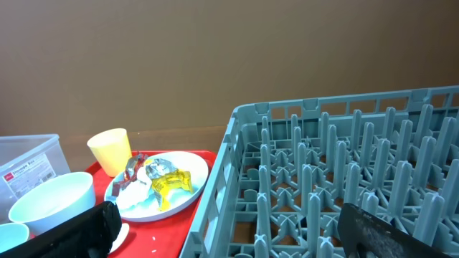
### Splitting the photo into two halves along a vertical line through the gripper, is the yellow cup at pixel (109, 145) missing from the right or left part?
right

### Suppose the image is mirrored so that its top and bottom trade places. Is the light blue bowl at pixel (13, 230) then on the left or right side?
left

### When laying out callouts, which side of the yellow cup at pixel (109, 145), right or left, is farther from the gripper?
left

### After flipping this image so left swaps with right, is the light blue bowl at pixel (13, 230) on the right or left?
right

